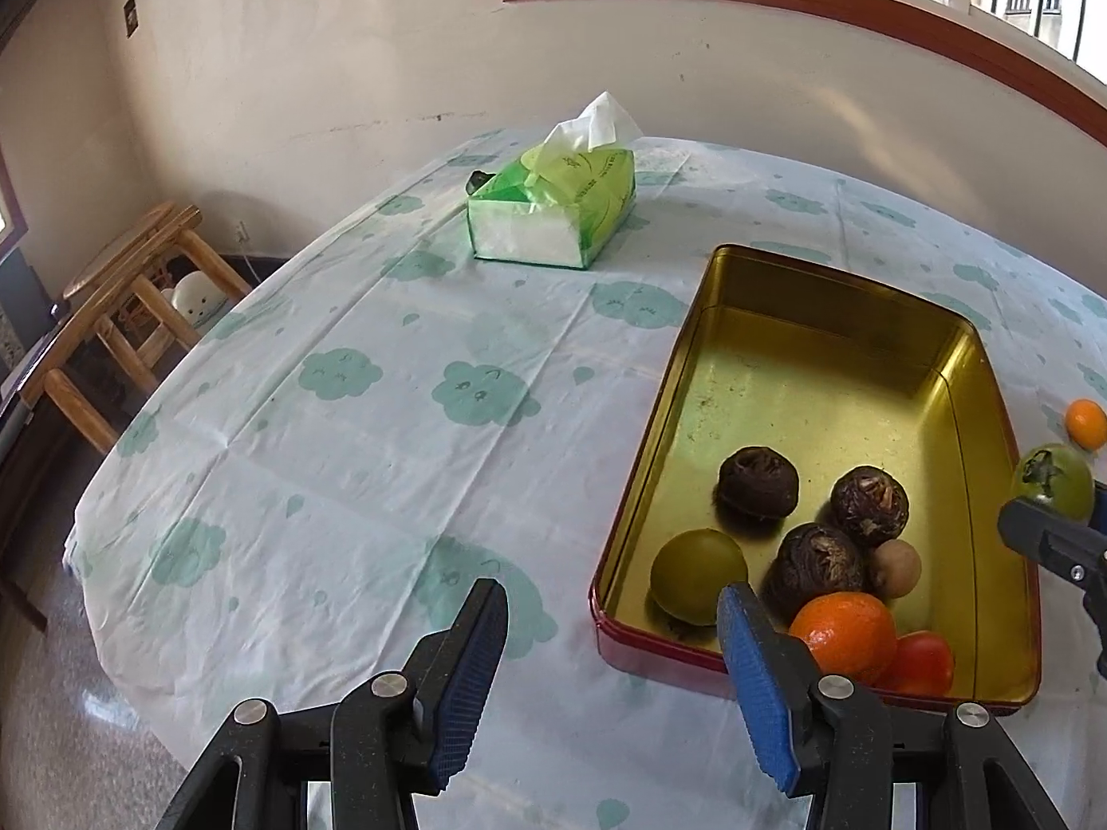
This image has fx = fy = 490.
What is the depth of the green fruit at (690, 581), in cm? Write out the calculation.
Real size ≈ 3.7 cm
Edges: (666, 614), (726, 534)
Size in pixels = √((726 − 666)² + (614 − 534)²) = 100 px
Distance from the camera = focal length × real size / size in pixels = 490 × 3.7 / 100 = 18.1 cm
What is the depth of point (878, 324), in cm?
26.9
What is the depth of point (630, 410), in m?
0.254
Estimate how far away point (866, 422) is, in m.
0.249
